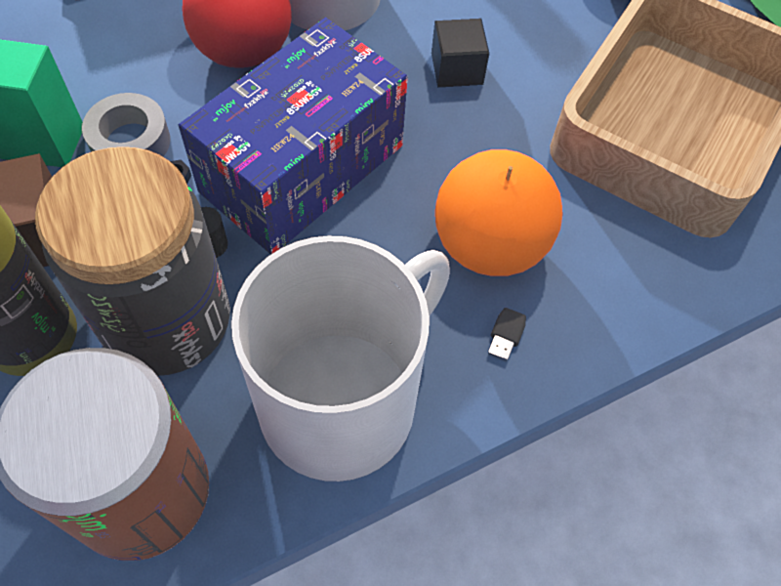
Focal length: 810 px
The depth of the box at 296,133 is 468 mm.
The can at 102,454 appears at a camera distance of 333 mm.
Between the jar at 135,257 and the plug at 507,333, the one lying at greater depth is the plug.
Of the point at 7,444 and the point at 274,355, the more distant from the viewpoint is the point at 274,355.
In this image, the depth of the point at 48,239 is roughly 367 mm.
The distance from the camera to the point at 206,434 is 452 mm.
The additional distance from the camera to the point at 435,94, beyond the point at 164,201, is 197 mm.
